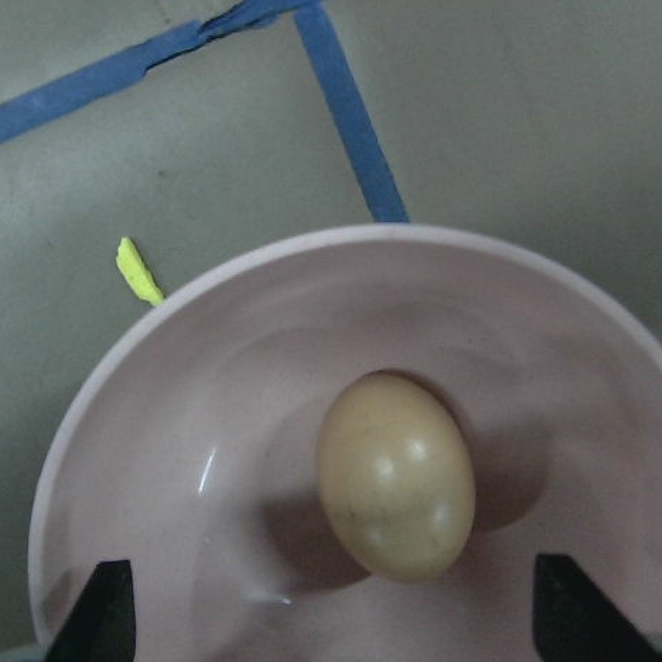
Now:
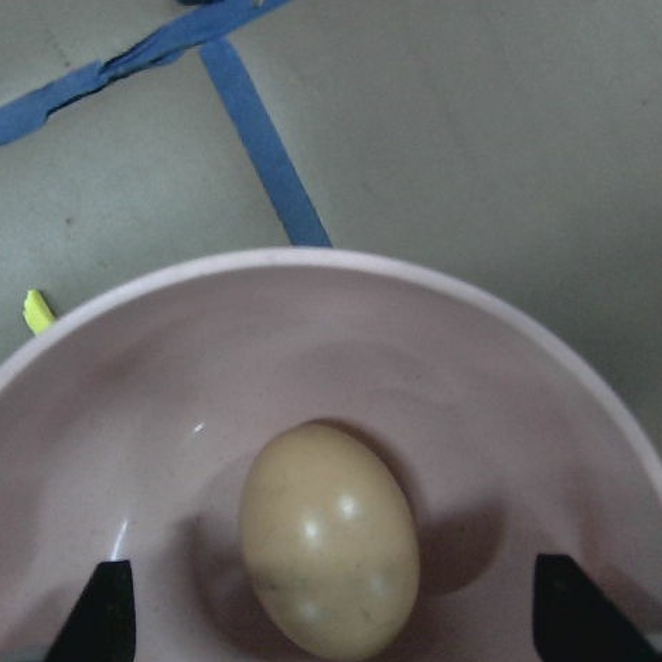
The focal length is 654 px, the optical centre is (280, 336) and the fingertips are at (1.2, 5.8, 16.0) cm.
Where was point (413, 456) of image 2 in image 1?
[472, 405]
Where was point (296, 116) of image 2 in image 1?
[381, 85]
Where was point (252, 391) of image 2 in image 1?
[326, 344]
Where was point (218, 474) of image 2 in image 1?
[290, 416]
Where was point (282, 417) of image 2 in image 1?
[352, 367]
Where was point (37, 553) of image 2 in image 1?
[136, 479]
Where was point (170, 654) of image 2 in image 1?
[237, 570]
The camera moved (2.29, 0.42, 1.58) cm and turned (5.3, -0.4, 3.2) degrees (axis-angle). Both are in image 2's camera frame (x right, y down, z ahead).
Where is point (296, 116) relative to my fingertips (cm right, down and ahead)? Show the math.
In image 1: (381, 85)
Lens distortion: small
Without the rotation = (381, 85) rotated by (-5.3, 0.4, -3.2) degrees = (370, 147)
Disparity in x = 370 − 296 = 74 px
Pixels from centre = 370 − 280 = 90 px
Depth = (focal length × move right − pixels from centre × move ahead) ÷ disparity = (654 × 2.29 − 90 × 1.58) ÷ 74 = (1497.66 − 142.2) ÷ 74 = 1355.46 ÷ 74 = 18.3 cm
Right of the camera = (x − centre x) × depth ÷ focal length = (296 − 280) × 18.3 ÷ 654 = 0.4 cm
Down from the camera = (y − centre y) × depth ÷ focal length = (116 − 336) × 18.3 ÷ 654 = -6.2 cm
Offset = (right, down, depth) − fingertips = (0.4, -6.2, 18.3) − (1.2, 5.8, 16.0) = (-0.8, -12.0, 2.3) cm
Between the fingers? no
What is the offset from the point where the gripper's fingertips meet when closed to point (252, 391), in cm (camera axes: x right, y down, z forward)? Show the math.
In image 1: (326, 344)
Lens distortion: small
Without the rotation = (326, 344) rotated by (-5.3, 0.4, -3.2) degrees = (333, 402)
Disparity in x = 333 − 252 = 81 px
Pixels from centre = 333 − 280 = 53 px
Depth = (focal length × move right − pixels from centre × move ahead) ÷ disparity = (654 × 2.29 − 53 × 1.58) ÷ 81 = (1497.66 − 83.74) ÷ 81 = 1413.92 ÷ 81 = 17.5 cm
Right of the camera = (x − centre x) × depth ÷ focal length = (252 − 280) × 17.5 ÷ 654 = -0.7 cm
Down from the camera = (y − centre y) × depth ÷ focal length = (391 − 336) × 17.5 ÷ 654 = 1.5 cm
Offset = (right, down, depth) − fingertips = (-0.7, 1.5, 17.5) − (1.2, 5.8, 16.0) = (-1.9, -4.3, 1.5) cm
Between the fingers? no
